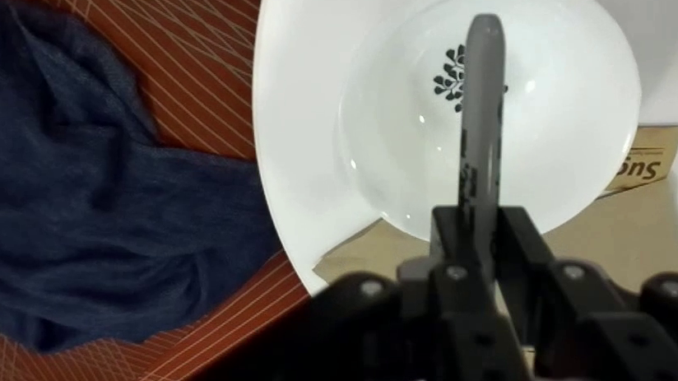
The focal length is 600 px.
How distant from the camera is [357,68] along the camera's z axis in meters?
0.282

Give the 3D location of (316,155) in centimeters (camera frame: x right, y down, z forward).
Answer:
(-1.4, -2.2, 38.4)

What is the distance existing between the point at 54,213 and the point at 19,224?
0.047 m

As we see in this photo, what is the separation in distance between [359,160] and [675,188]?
0.217m

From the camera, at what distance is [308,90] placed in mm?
361

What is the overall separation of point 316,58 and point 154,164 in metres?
0.400

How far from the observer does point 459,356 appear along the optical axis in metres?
0.093

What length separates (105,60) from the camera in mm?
643

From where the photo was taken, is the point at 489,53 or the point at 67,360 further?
the point at 67,360

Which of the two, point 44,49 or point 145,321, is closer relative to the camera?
point 44,49

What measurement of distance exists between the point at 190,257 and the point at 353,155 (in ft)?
1.575

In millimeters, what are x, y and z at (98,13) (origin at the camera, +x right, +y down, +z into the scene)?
(-247, -183, 632)

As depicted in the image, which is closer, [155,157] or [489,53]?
[489,53]

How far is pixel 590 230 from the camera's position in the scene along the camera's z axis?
395 millimetres

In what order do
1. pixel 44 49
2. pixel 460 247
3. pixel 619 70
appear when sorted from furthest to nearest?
pixel 44 49, pixel 619 70, pixel 460 247

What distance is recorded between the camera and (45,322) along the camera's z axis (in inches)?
30.96

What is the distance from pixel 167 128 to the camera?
690 mm

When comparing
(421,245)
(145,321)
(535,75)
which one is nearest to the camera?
(535,75)

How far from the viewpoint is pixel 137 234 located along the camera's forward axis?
720 millimetres

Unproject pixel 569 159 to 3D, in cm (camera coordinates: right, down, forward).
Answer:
(12.7, -1.7, 32.5)

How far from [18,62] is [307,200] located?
0.400m

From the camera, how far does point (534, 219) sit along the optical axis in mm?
325

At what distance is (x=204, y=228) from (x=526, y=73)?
0.485 m
